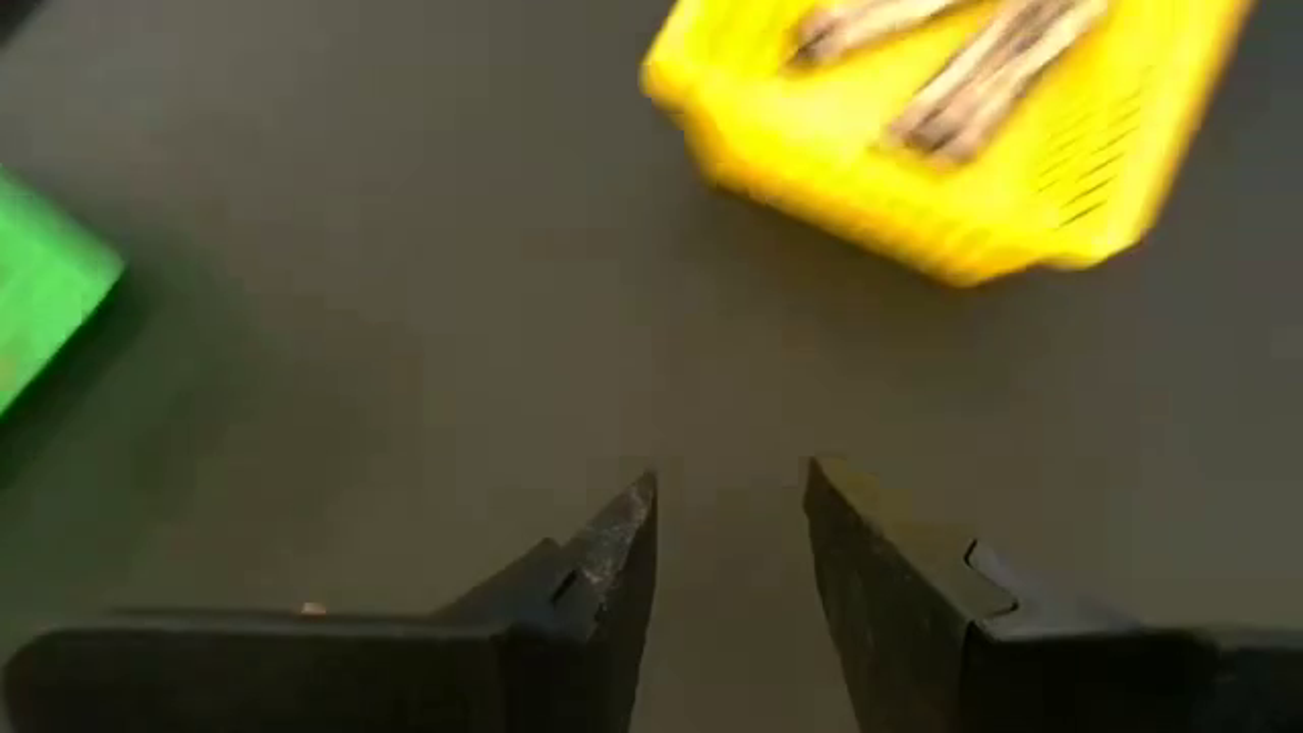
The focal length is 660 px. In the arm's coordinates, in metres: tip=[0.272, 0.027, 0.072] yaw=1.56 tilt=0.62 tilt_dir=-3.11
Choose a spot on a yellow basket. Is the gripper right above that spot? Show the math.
Yellow basket: pixel (1051, 202)
Spot straight below the gripper: (703, 515)
Gap right in the image ≈ 0.089 m
Gap up in the image ≈ 0.076 m
Image right, in the arm's axes = (cos(yaw), sin(yaw)) = (cos(1.56), sin(1.56)) = (0.011, 1.000)
Image up, in the arm's axes = (-sin(yaw), cos(yaw)) = (-1.000, 0.011)
Move = gap right × image right + gap up × image up = 0.089 × (0.011, 1.000) + 0.076 × (-1.000, 0.011) = (-0.075, 0.090) m
New position = tip + move = (0.272, 0.027) + (-0.075, 0.090) = (0.197, 0.117) m
Distance to move = √((-0.075)² + 0.090²) = 0.117 m
Lined up (within 0.02 m)? 0.117 ≥ 0.02, so no
